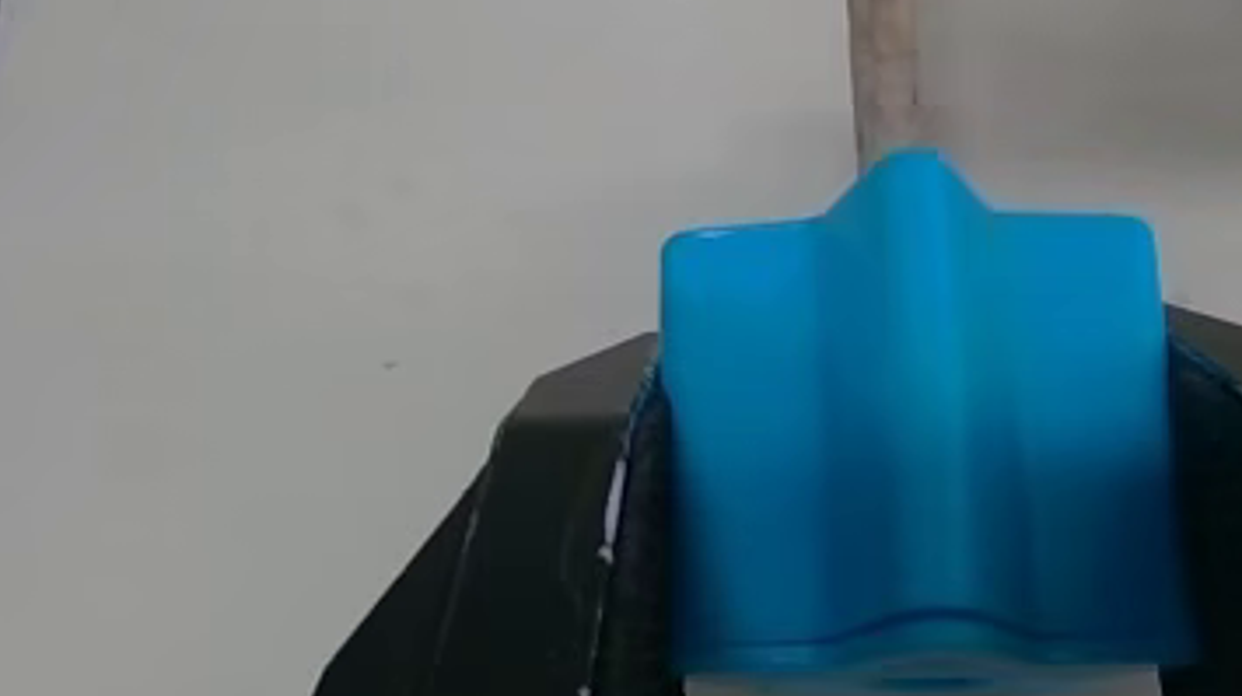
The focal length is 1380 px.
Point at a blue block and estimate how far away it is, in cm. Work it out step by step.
Pixel: (914, 379)
Endpoints: (676, 434), (1165, 409)
Apparent size = sqrt((1165 - 676)^2 + (434 - 409)^2) = 490 px
True size: about 2.9 cm
Distance from the camera = focal length * true size / apparent size = 1380 * 2.9 / 490 = 8.2 cm
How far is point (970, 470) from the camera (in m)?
0.074
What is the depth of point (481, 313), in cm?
10.7
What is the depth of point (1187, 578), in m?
0.077
